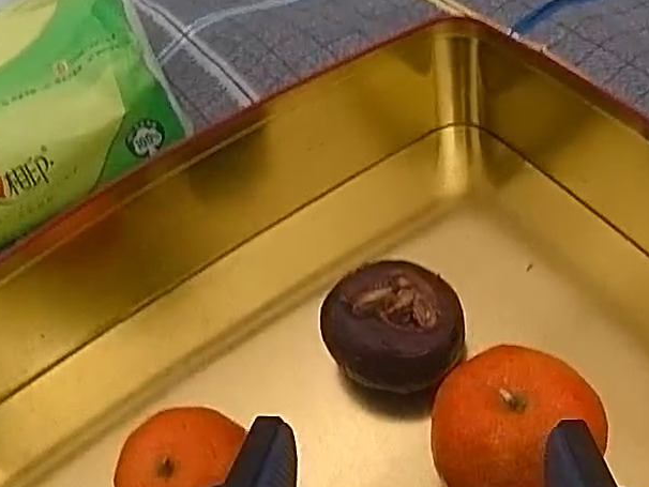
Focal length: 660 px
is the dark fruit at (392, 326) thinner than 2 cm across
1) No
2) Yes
1
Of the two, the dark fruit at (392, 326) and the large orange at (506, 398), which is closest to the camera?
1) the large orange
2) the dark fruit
1
